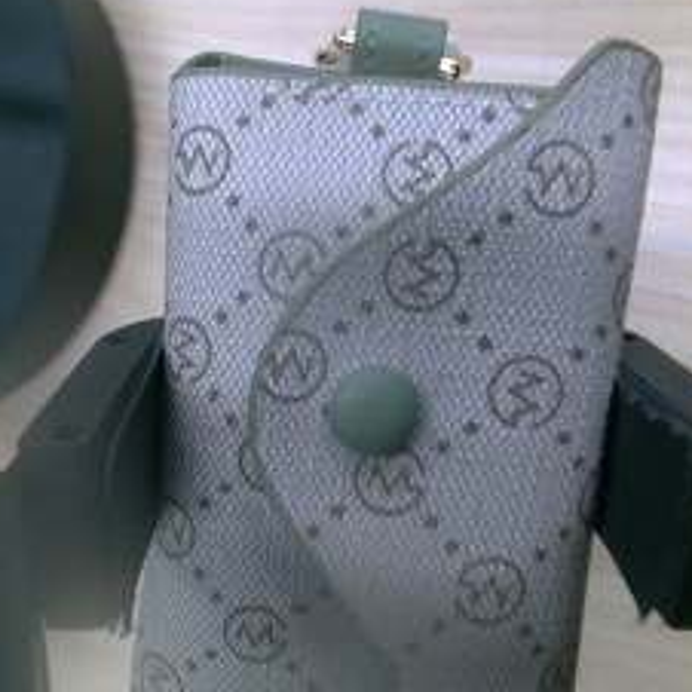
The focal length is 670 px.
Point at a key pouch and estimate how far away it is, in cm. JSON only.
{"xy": [405, 212], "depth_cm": 6.4}
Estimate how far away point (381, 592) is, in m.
0.069
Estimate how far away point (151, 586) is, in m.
0.079
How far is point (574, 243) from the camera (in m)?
0.064
